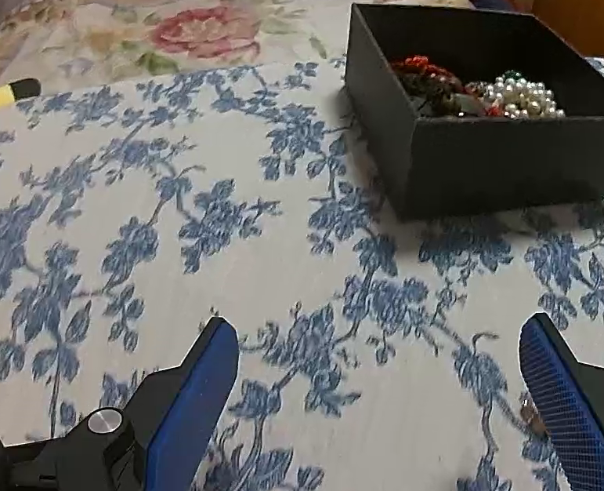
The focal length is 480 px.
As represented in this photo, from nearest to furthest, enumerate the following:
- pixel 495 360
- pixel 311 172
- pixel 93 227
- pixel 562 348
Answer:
pixel 562 348, pixel 495 360, pixel 93 227, pixel 311 172

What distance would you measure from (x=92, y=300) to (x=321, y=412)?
0.341ft

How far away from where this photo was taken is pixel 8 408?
0.507 feet

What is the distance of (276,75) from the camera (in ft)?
1.006

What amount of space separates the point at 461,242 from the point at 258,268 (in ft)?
0.301

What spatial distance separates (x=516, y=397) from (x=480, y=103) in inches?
6.16

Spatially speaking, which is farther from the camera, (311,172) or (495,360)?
(311,172)

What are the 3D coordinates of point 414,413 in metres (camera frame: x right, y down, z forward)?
(0.038, 0.060, 0.159)

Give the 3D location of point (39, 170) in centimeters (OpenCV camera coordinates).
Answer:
(-15.1, -3.8, 24.3)

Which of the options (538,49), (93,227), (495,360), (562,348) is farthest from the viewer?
(538,49)

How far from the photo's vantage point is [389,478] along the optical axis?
14.4 centimetres

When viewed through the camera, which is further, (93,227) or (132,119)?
(132,119)

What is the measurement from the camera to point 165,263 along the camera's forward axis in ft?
0.667

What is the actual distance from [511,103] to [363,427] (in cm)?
20.9

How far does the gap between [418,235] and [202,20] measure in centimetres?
102.3

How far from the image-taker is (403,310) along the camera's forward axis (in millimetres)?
189

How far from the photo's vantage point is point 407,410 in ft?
0.525

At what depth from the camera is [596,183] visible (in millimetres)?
218

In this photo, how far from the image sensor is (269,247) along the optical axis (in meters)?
0.210

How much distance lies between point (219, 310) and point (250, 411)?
0.144 feet

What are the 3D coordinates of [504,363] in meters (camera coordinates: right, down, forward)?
(0.076, 0.047, 0.171)

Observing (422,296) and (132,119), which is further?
(132,119)

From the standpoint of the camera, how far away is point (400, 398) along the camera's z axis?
0.164 meters
